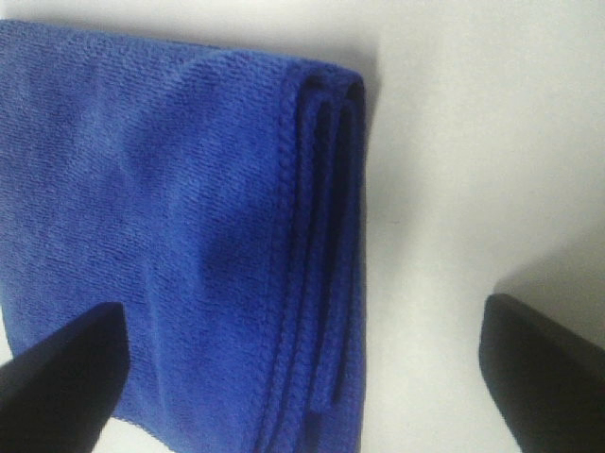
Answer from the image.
viewer distance to pixel [443, 361]	5.3 inches
pixel [324, 422] to the towel at [171, 226] straight line	3.1 inches
pixel [131, 129] distance from lens	5.7 inches
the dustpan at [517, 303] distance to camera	Dustpan not found
